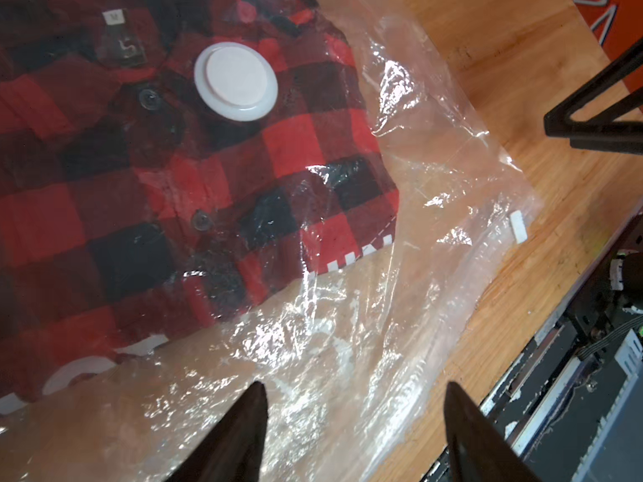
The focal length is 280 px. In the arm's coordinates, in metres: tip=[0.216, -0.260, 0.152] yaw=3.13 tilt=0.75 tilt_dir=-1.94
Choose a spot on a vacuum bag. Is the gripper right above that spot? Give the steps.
Vacuum bag: at (338, 307)
Where the gripper would land: (299, 344)
Gap right in the image ≈ 0.030 m
Gap up in the image ≈ 0.026 m
Image right, in the arm's axes = (cos(yaw), sin(yaw)) = (cos(3.13), sin(3.13)) = (-1.000, 0.012)
Image up, in the arm's axes = (-sin(yaw), cos(yaw)) = (-0.012, -1.000)
Move = gap right × image right + gap up × image up = 0.030 × (-1.000, 0.012) + 0.026 × (-0.012, -1.000) = (-0.030, -0.026) m
New position = tip + move = (0.216, -0.260) + (-0.030, -0.026) = (0.186, -0.286) m
Distance to move = √((-0.030)² + (-0.026)²) = 0.040 m
Lined up (within 0.02 m)? 0.040 ≥ 0.02, so no
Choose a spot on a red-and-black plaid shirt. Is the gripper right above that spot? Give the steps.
Red-and-black plaid shirt: at (76, 189)
Where the gripper would land: (299, 344)
Gap right in the image ≈ -0.135 m
Gap up in the image ≈ 0.087 m
Image right, in the arm's axes = (cos(yaw), sin(yaw)) = (cos(3.13), sin(3.13)) = (-1.000, 0.012)
Image up, in the arm's axes = (-sin(yaw), cos(yaw)) = (-0.012, -1.000)
Move = gap right × image right + gap up × image up = -0.135 × (-1.000, 0.012) + 0.087 × (-0.012, -1.000) = (0.134, -0.089) m
New position = tip + move = (0.216, -0.260) + (0.134, -0.089) = (0.350, -0.349) m
Distance to move = √(0.134² + (-0.089)²) = 0.161 m
Lined up (within 0.02 m)? 0.161 ≥ 0.02, so no
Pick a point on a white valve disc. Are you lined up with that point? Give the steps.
White valve disc: at (236, 83)
Where the gripper would land: (299, 344)
Gap right in the image ≈ -0.056 m
Gap up in the image ≈ 0.160 m
Image right, in the arm's axes = (cos(yaw), sin(yaw)) = (cos(3.13), sin(3.13)) = (-1.000, 0.012)
Image up, in the arm's axes = (-sin(yaw), cos(yaw)) = (-0.012, -1.000)
Move = gap right × image right + gap up × image up = -0.056 × (-1.000, 0.012) + 0.160 × (-0.012, -1.000) = (0.054, -0.161) m
New position = tip + move = (0.216, -0.260) + (0.054, -0.161) = (0.270, -0.421) m
Distance to move = √(0.054² + (-0.161)²) = 0.170 m
Lined up (within 0.02 m)? 0.170 ≥ 0.02, so no
